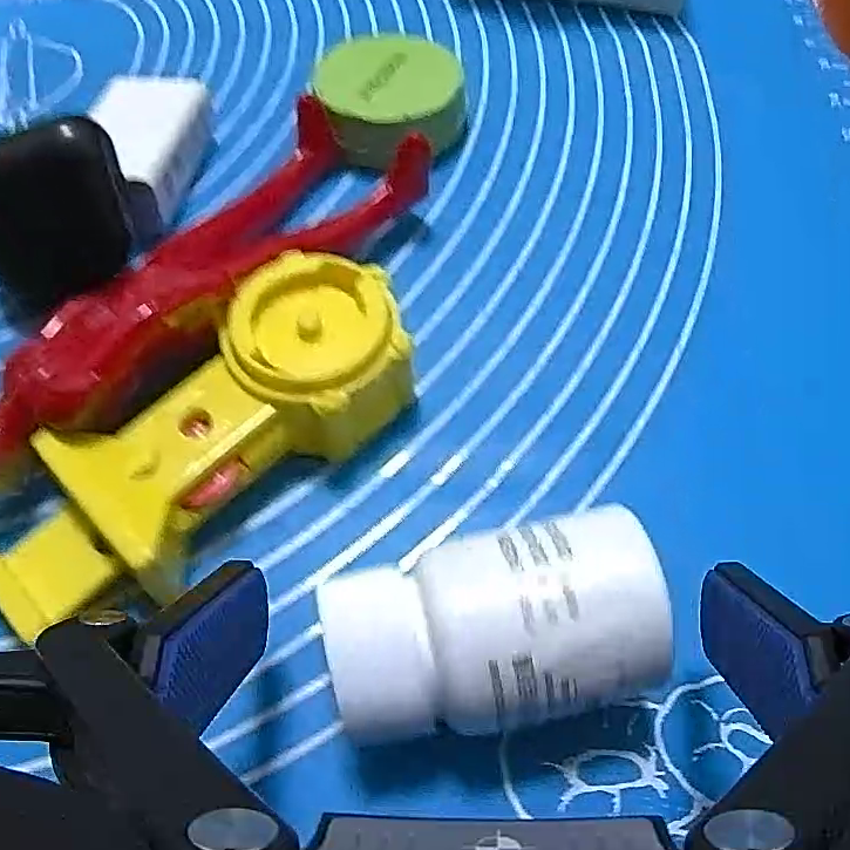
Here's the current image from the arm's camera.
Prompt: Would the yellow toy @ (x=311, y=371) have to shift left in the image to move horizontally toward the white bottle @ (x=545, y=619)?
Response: no

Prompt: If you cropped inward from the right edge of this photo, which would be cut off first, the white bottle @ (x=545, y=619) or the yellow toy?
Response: the white bottle

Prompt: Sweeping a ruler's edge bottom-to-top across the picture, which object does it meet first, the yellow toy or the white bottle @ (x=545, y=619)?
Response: the white bottle

